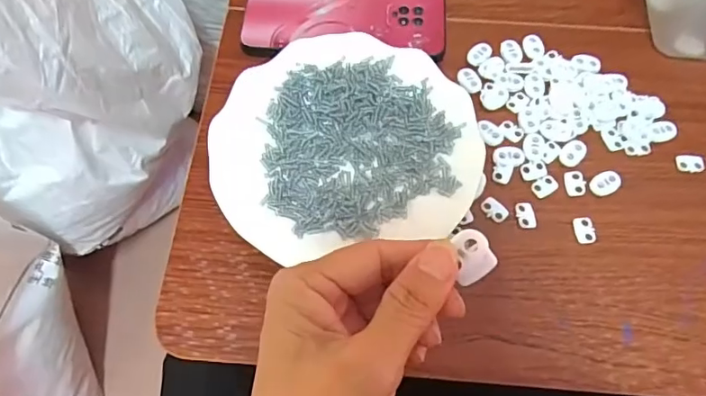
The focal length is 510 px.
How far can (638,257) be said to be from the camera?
345 mm

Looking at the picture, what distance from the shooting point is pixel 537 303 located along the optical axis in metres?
0.333

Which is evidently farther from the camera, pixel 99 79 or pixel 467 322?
pixel 99 79

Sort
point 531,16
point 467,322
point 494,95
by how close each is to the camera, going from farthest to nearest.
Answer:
point 531,16, point 494,95, point 467,322

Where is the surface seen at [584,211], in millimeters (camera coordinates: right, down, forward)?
(162, 9, 357)

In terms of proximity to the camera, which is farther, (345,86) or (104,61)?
(104,61)

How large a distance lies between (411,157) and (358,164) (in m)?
0.038

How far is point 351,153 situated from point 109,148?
0.433 metres

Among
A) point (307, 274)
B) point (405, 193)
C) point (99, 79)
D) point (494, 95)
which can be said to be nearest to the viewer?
point (307, 274)

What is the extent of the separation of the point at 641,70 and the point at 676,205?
11.3 cm

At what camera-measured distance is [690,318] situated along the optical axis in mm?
328

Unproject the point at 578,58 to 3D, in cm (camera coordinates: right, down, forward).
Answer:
(18.0, -11.2, 40.6)

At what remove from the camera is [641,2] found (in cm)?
43.3

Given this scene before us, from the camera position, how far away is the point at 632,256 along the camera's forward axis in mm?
345

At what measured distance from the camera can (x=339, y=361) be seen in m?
0.180

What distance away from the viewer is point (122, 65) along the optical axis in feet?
2.007

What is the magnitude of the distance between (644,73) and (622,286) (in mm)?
175

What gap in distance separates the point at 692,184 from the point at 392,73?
231mm

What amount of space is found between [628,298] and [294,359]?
0.248 meters

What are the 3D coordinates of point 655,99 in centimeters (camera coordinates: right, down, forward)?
(22.9, -7.5, 38.6)

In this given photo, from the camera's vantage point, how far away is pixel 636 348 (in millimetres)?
322

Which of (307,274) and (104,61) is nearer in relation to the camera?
(307,274)

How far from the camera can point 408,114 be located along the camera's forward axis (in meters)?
0.377
